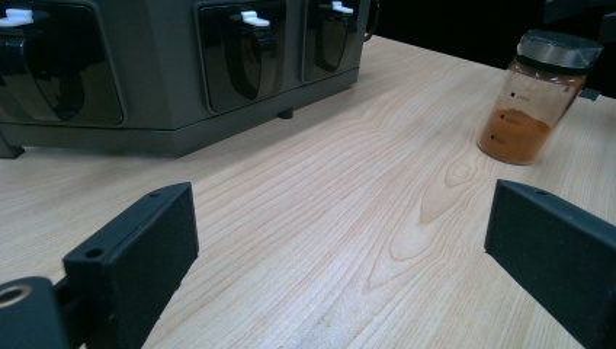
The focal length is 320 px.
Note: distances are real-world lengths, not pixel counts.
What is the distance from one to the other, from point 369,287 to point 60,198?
0.221m

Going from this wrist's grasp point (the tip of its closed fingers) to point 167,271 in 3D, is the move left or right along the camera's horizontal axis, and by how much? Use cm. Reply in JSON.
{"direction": "left", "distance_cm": 4.5}

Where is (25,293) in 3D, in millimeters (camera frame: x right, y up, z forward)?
(-48, -20, 53)

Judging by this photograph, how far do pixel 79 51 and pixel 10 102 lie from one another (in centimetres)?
7.2

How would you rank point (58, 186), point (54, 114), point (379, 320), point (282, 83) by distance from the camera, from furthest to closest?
point (282, 83) > point (58, 186) > point (54, 114) > point (379, 320)

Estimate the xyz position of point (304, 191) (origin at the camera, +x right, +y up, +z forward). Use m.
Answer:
(-0.003, -0.013, 0.249)

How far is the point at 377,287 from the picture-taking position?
184 mm

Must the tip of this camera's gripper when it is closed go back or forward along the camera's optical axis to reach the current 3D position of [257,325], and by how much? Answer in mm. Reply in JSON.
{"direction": "forward", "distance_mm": 47}

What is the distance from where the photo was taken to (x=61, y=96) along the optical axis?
0.701 ft

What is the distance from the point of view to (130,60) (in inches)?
8.38

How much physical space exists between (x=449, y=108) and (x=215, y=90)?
0.291 m

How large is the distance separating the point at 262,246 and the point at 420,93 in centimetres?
33.1

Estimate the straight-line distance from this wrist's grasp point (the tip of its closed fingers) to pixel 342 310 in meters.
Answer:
0.088

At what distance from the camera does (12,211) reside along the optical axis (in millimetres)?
209

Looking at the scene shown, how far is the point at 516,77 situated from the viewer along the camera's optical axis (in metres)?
0.272

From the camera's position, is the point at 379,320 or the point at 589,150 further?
the point at 589,150

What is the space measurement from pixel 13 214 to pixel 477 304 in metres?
0.298

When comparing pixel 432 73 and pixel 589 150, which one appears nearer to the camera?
pixel 589 150

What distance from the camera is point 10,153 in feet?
0.826

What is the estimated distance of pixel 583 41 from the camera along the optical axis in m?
0.257

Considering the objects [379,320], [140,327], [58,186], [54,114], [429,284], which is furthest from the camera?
[58,186]

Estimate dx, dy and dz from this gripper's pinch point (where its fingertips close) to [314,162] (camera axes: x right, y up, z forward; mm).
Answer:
(-4, 19, 168)

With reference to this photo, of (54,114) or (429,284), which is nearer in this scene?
(429,284)

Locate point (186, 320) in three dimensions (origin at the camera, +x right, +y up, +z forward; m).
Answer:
(-0.062, -0.074, 0.159)

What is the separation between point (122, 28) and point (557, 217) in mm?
242

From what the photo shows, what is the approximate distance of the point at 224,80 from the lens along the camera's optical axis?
0.851 ft

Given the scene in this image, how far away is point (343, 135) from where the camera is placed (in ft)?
1.060
